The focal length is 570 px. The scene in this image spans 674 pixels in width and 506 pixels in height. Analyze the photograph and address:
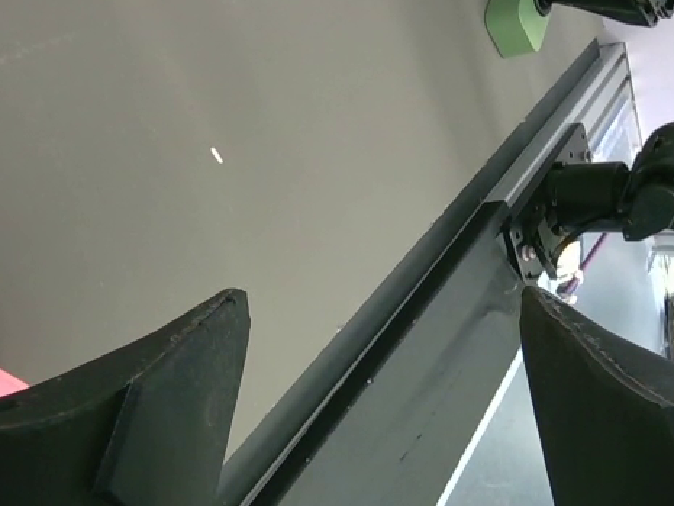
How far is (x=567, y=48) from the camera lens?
1.798ft

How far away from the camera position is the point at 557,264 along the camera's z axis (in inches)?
20.09

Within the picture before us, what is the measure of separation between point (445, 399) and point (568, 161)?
281 millimetres

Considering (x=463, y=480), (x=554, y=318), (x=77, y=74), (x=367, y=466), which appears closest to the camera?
(x=554, y=318)

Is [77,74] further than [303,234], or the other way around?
[303,234]

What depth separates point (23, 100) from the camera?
0.641ft

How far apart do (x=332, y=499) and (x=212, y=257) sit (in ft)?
0.51

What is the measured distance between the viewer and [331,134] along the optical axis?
0.30 meters

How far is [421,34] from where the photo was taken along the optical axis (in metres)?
0.36

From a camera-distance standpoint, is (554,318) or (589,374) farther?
(554,318)

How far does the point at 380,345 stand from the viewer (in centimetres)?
35.3

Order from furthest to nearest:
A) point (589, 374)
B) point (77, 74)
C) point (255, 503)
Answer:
point (255, 503), point (77, 74), point (589, 374)

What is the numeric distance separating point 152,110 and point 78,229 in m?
0.06

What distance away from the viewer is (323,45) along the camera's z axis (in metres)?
0.30

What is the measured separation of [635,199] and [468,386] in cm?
19.6

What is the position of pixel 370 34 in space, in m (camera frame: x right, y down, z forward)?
(0.020, -0.128, 0.325)

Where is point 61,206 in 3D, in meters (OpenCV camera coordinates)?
(-0.097, -0.017, 0.206)

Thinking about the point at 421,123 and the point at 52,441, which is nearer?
the point at 52,441

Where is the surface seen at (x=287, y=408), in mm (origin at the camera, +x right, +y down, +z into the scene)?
(-25, 81, 304)

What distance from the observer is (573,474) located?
0.10 m

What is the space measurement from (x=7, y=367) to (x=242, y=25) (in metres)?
0.17

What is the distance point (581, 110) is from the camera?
1.890 feet

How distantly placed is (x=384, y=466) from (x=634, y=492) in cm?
28.5
